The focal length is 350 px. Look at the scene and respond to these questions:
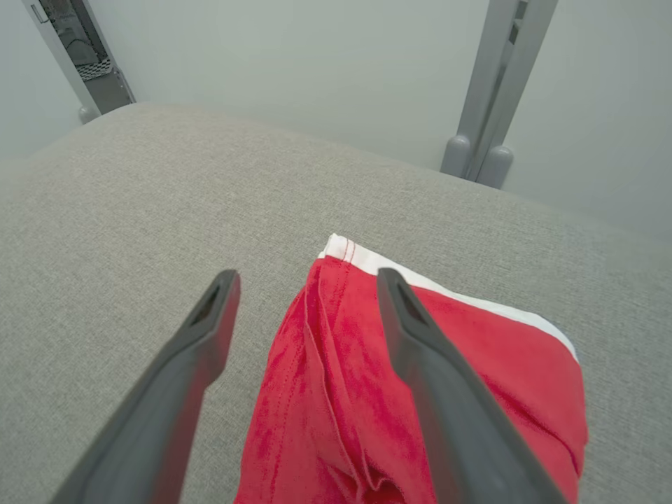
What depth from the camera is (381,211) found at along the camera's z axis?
323 millimetres

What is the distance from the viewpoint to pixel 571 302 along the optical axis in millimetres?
262

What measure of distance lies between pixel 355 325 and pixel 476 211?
201 mm

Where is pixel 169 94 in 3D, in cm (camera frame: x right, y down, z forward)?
(-47.3, -45.0, 92.7)

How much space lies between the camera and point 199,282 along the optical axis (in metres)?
0.267

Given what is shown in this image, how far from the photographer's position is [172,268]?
0.277 meters

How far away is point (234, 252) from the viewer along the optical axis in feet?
0.940

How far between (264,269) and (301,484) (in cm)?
15.9

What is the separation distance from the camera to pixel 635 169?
21.14 inches

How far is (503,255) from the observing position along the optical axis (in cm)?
29.0

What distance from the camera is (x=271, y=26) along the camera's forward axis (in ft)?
2.124

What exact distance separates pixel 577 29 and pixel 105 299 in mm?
618

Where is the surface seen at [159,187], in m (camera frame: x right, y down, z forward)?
(-0.187, -0.069, 0.347)

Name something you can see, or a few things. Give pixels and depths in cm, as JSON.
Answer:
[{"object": "garment", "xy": [335, 393], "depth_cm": 15.1}]

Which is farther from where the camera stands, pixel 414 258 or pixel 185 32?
pixel 185 32

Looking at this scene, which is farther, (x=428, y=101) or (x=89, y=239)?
(x=428, y=101)

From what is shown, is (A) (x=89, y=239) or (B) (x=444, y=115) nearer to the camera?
(A) (x=89, y=239)

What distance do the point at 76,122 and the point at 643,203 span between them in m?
1.147
